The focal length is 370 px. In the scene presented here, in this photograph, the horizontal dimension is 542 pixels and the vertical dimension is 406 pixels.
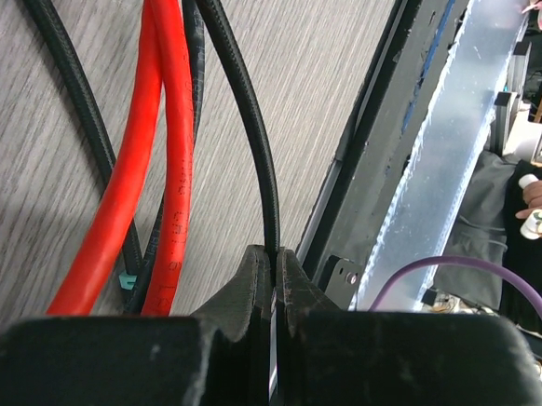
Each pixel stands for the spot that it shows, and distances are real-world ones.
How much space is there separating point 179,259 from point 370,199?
266mm

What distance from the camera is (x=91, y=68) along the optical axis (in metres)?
0.11

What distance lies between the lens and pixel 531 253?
0.86 m

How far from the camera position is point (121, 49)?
4.61 inches

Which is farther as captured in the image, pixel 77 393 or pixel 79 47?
pixel 79 47

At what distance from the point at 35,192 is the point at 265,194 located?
0.227 ft

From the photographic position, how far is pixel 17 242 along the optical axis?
10.8 centimetres

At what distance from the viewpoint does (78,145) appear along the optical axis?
0.12 metres

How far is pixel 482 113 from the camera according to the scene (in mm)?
654

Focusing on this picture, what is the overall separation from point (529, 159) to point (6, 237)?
1.11m

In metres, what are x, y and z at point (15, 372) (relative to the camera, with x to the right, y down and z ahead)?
(-0.022, 0.014, 0.031)

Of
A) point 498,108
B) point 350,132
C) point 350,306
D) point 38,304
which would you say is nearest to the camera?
point 38,304

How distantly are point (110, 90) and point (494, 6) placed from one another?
0.58 meters

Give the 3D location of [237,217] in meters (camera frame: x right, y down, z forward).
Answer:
(-0.017, 0.007, 0.187)

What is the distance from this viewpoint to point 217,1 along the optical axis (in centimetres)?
9.5

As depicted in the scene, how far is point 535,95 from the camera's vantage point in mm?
2344

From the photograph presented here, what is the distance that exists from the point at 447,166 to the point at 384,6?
0.35 m

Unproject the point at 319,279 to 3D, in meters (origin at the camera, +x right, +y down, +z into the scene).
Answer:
(0.039, 0.062, 0.291)

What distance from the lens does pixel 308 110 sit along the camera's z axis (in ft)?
0.70

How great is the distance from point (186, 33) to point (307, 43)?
90mm

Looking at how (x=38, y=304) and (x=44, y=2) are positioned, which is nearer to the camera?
(x=44, y=2)

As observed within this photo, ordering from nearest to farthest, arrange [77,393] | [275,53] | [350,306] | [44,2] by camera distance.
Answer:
[77,393], [44,2], [275,53], [350,306]

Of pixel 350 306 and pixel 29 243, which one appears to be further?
pixel 350 306
